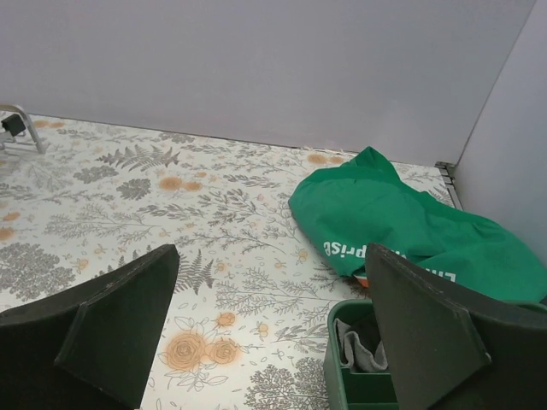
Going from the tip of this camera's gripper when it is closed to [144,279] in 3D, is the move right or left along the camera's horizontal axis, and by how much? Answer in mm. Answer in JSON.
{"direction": "left", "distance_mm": 42}

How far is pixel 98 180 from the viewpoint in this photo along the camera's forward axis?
22.83 inches

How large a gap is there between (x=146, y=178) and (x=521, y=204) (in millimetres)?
597

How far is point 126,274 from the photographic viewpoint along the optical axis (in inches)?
4.08

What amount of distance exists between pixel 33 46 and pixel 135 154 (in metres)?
0.332

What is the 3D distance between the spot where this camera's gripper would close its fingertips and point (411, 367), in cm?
7.1

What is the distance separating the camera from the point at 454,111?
0.645 meters

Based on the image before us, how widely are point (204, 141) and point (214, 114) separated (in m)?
0.067

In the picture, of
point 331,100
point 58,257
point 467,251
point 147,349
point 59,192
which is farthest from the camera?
point 331,100

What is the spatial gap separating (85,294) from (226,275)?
35.9 cm

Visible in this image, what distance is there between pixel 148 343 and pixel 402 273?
0.088 m

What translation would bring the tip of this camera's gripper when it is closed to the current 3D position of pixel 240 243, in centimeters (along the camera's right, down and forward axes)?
(-4.7, 3.0, 33.8)

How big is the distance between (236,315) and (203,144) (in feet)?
1.343

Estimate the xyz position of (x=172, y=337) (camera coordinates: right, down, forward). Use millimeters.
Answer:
(-112, 143, 369)

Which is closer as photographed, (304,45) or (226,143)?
(304,45)

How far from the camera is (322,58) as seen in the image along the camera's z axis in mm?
625

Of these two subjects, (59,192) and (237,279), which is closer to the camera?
(237,279)

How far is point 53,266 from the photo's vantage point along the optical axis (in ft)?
1.422

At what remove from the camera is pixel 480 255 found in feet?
1.325

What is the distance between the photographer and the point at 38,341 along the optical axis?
62 mm

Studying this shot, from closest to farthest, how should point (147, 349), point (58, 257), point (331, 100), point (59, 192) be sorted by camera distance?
point (147, 349)
point (58, 257)
point (59, 192)
point (331, 100)

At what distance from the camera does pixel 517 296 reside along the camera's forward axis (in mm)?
370

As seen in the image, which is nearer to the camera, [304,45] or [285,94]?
[304,45]

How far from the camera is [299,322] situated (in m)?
0.394

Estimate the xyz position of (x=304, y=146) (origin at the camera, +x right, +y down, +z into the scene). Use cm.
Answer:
(6.8, -13.8, 74.3)

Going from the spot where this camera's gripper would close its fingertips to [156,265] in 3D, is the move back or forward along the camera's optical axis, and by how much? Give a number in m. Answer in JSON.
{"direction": "back", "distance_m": 0.027}

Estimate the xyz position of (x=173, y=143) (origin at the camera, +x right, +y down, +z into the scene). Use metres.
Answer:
(-0.208, -0.134, 0.691)
